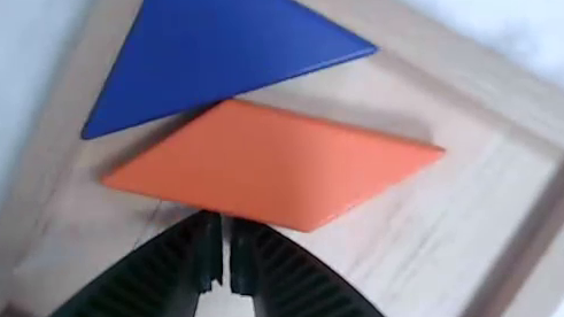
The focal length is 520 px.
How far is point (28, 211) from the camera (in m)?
0.135
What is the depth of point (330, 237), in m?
0.134
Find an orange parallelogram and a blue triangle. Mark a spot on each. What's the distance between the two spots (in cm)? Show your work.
Orange parallelogram: at (276, 163), depth ≈ 12.7 cm
Blue triangle: at (214, 43), depth ≈ 12.4 cm
Offset in the image plane ≈ 3.3 cm
Depth offset = 12.7 - 12.4 = 0.3 cm
Straight-line distance = sqrt(offset in the image plane^2 + depth offset^2) = sqrt(3.3^2 + 0.3^2) = 3.3 cm
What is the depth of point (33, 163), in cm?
13.4
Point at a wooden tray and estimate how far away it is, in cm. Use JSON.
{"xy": [53, 147], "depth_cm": 13.3}
